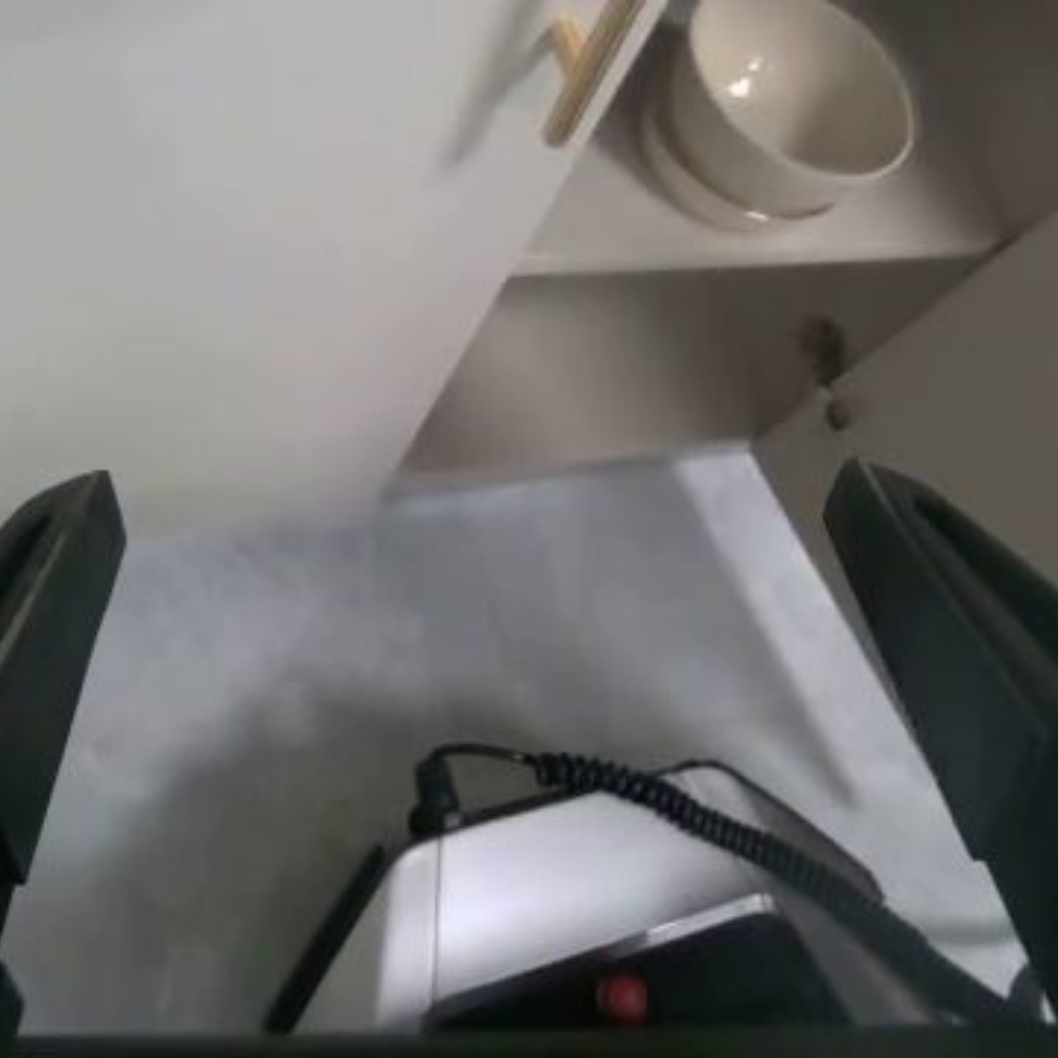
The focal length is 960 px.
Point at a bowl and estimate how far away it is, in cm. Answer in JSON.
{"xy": [780, 107], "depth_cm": 63.1}
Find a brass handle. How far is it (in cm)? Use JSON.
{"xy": [583, 57], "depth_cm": 33.9}
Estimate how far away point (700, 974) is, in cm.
59.6
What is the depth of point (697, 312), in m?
0.92
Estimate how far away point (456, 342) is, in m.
0.56
